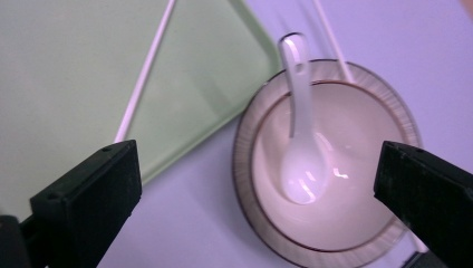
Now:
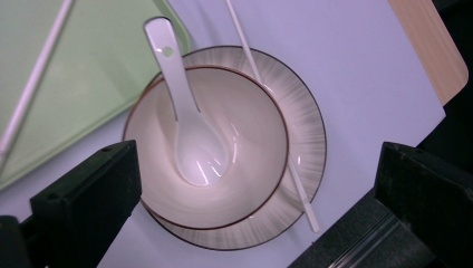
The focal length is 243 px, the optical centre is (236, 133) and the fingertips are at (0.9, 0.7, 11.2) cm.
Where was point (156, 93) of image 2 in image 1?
[278, 109]
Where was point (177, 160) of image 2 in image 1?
[283, 177]
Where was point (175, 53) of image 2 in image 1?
[306, 68]
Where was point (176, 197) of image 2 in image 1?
[279, 211]
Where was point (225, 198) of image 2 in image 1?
[324, 218]
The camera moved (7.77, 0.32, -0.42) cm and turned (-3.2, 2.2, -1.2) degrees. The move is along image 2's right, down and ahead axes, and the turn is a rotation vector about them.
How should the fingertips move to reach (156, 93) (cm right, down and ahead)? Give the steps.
In image 1: (278, 109)
Lens distortion: small
Corrected for the turn = (278, 109) rotated by (3.2, -2.2, 1.2) degrees = (269, 96)
Parallax in x = 269 - 156 = 113 px
Pixels from centre = 269 - 236 = 33 px
Depth = (focal length * move right - pixels from centre * move ahead) / parallax = (243 * 7.77 - 33 * (-0.42)) / 113 = (1888.11 - (-13.86)) / 113 = 1901.97 / 113 = 16.8 cm
Right of the camera = (x - centre x) * depth / focal length = (156 - 236) * 16.8 / 243 = -5.5 cm
Down from the camera = (y - centre y) * depth / focal length = (93 - 133) * 16.8 / 243 = -2.8 cm
From the fingertips = (right, down, depth) - fingertips = (-5.5, -2.8, 16.8) - (0.9, 0.7, 11.2) = (-6.4, -3.5, 5.6) cm
Is that point where the fingertips would close? no
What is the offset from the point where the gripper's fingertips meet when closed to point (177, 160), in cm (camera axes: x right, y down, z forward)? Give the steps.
In image 1: (283, 177)
Lens distortion: small
Corrected for the turn = (283, 177) rotated by (3.2, -2.2, 1.2) degrees = (272, 164)
Parallax in x = 272 - 177 = 95 px
Pixels from centre = 272 - 236 = 36 px
Depth = (focal length * move right - pixels from centre * move ahead) / parallax = (243 * 7.77 - 36 * (-0.42)) / 95 = (1888.11 - (-15.12)) / 95 = 1903.23 / 95 = 20.0 cm
Right of the camera = (x - centre x) * depth / focal length = (177 - 236) * 20.0 / 243 = -4.9 cm
Down from the camera = (y - centre y) * depth / focal length = (160 - 133) * 20.0 / 243 = 2.2 cm
From the fingertips = (right, down, depth) - fingertips = (-4.9, 2.2, 20.0) - (0.9, 0.7, 11.2) = (-5.8, 1.5, 8.8) cm
Is that point where the fingertips would close? no
